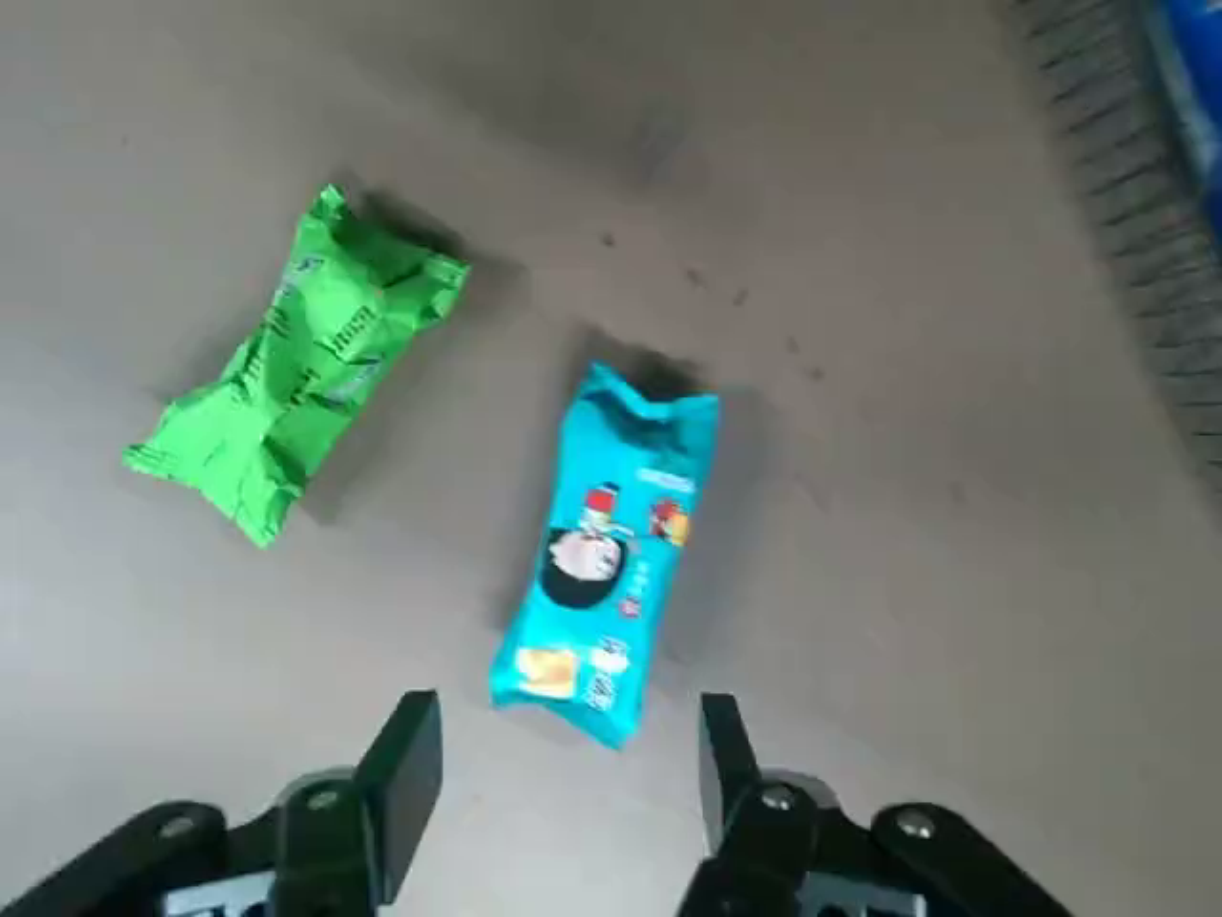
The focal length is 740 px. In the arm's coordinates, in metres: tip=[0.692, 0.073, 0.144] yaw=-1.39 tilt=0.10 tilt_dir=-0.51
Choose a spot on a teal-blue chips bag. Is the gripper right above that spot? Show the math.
Teal-blue chips bag: pixel (602, 556)
Where the gripper would land: (572, 609)
Gap right in the picture ≈ 0.010 m
Gap up in the picture ≈ 0.018 m
Picture right, in the arm's axes = (cos(yaw), sin(yaw)) = (cos(-1.39), sin(-1.39)) = (0.180, -0.984)
Picture up, in the arm's axes = (-sin(yaw), cos(yaw)) = (0.984, 0.180)
Move = gap right · picture right + gap up · picture up = 0.010 · (0.180, -0.984) + 0.018 · (0.984, 0.180) = (0.020, -0.007) m
Target = tip + move = (0.692, 0.073) + (0.020, -0.007) = (0.712, 0.066) m
Distance to move = √(0.020² + (-0.007)²) = 0.021 m
Lined up (within 0.02 m)? 0.021 ≥ 0.02, so no
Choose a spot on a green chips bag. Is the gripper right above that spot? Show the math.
Green chips bag: pixel (298, 411)
Where the gripper would land: (572, 609)
Gap right in the picture ≈ -0.090 m
Gap up in the picture ≈ 0.069 m
Picture right, in the arm's axes = (cos(yaw), sin(yaw)) = (cos(-1.39), sin(-1.39)) = (0.180, -0.984)
Picture up, in the arm's axes = (-sin(yaw), cos(yaw)) = (0.984, 0.180)
Move = gap right · picture right + gap up · picture up = -0.090 · (0.180, -0.984) + 0.069 · (0.984, 0.180) = (0.052, 0.101) m
Target = tip + move = (0.692, 0.073) + (0.052, 0.101) = (0.744, 0.174) m
Distance to move = √(0.052² + 0.101²) = 0.114 m
Lined up (within 0.02 m)? 0.114 ≥ 0.02, so no
